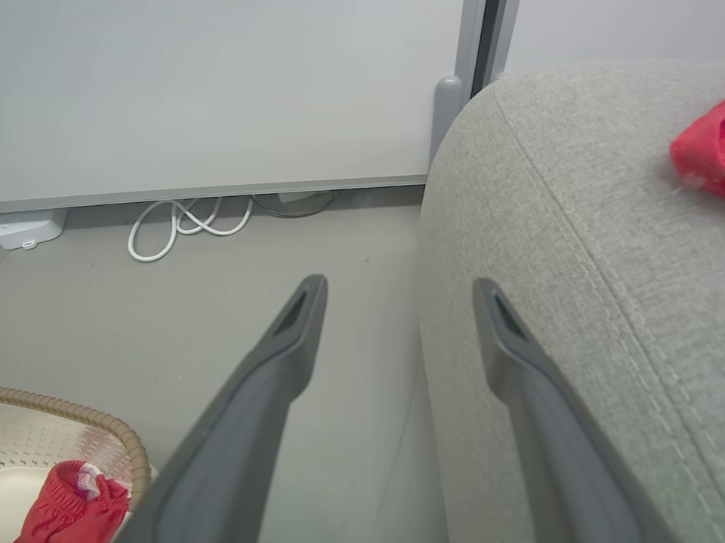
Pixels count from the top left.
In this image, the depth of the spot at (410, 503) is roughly 37.1cm.
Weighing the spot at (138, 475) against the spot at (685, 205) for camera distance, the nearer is the spot at (685, 205).
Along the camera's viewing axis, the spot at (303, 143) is 57.6cm out.
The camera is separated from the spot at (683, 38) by 47.4cm.
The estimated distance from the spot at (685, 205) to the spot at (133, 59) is 59.2cm.
